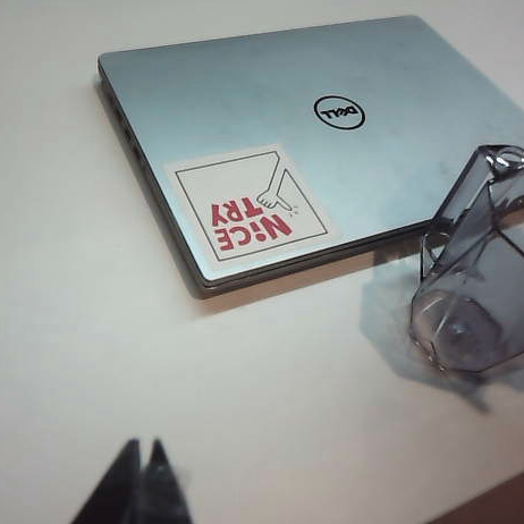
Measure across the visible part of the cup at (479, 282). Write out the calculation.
Real span: about 12.7 cm
Endpoints: (479, 146), (479, 372)
Span in the image = 372 - 146 = 226 px
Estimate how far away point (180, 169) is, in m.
0.34
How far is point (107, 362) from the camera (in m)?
0.28
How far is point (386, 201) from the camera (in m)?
0.35
